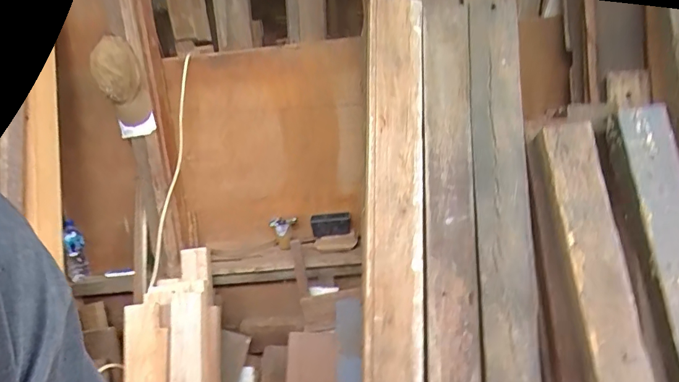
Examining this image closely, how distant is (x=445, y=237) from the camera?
1.091 meters

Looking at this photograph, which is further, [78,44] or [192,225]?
[192,225]

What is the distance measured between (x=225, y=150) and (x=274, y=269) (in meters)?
0.430

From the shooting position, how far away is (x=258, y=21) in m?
2.632

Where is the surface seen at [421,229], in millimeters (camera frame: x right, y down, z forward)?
(199, 92, 1109)

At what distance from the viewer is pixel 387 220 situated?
1.078 meters

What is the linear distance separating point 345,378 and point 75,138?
116.5 cm

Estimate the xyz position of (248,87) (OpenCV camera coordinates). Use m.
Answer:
(-0.276, -0.316, 1.394)

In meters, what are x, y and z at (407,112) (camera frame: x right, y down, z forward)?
(0.155, -0.179, 1.046)

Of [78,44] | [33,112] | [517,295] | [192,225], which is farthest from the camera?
[192,225]

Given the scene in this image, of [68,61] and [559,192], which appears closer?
[559,192]

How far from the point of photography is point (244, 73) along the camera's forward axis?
1401 mm

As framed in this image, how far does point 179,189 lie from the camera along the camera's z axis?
5.028 ft

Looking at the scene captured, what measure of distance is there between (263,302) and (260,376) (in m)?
0.252

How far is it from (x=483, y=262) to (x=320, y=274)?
619 mm

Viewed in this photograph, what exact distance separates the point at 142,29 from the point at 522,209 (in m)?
1.159

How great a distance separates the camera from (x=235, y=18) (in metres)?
1.460

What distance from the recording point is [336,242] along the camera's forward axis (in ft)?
4.963

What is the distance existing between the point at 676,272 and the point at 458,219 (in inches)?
18.45

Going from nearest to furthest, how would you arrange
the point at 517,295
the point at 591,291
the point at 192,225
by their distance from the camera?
the point at 591,291 → the point at 517,295 → the point at 192,225

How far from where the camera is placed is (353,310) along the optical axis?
4.664 feet

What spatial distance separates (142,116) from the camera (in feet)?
4.463
